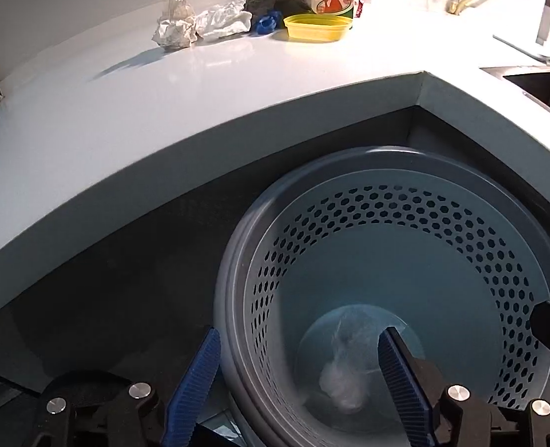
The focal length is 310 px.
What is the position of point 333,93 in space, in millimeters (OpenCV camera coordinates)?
(38, -90, 193)

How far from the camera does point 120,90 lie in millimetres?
230

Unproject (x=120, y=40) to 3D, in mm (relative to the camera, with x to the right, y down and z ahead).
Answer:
(-279, -331, 422)

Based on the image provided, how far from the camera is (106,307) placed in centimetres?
20.4

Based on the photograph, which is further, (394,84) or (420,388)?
(394,84)

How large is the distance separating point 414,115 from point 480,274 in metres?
0.174

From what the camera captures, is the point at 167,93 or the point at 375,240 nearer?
the point at 167,93

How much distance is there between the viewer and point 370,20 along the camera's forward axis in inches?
14.33

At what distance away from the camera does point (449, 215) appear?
0.857 feet

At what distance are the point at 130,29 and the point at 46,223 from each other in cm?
58.1

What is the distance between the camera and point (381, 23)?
1.156 feet

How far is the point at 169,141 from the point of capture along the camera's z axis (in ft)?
0.519

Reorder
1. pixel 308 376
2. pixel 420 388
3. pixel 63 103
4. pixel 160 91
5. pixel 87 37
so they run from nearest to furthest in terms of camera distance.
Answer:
pixel 420 388
pixel 160 91
pixel 63 103
pixel 308 376
pixel 87 37

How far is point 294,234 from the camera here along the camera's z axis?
0.853 ft

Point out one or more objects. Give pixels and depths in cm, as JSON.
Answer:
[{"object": "tabletop", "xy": [200, 90], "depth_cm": 20.1}, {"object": "yellow dish", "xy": [317, 27], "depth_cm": 26.3}, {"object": "perforated grey bin", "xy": [399, 240], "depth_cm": 31.0}, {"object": "crumpled paper ball", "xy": [175, 23], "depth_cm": 26.0}, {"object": "white wrapper", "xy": [222, 23], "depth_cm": 28.9}]

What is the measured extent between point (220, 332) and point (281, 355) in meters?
0.176

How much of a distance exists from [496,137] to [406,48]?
0.145 meters

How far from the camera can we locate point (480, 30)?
1.467ft
